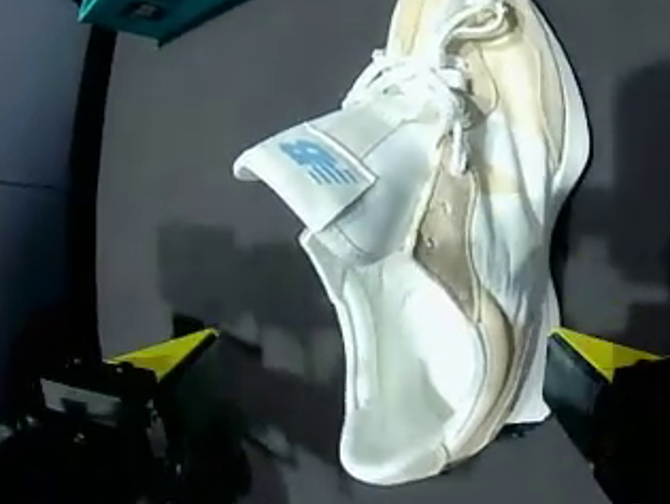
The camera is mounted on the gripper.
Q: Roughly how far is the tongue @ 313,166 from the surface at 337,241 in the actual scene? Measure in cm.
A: approx. 2.5 centimeters
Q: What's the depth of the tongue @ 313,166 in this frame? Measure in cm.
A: approx. 14.6 centimeters
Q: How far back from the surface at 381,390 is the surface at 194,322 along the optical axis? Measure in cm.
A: approx. 32.8 centimeters
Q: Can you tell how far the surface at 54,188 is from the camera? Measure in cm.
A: approx. 209.3 centimeters
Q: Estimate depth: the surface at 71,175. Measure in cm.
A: approx. 215.6 centimeters
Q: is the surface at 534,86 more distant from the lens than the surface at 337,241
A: yes
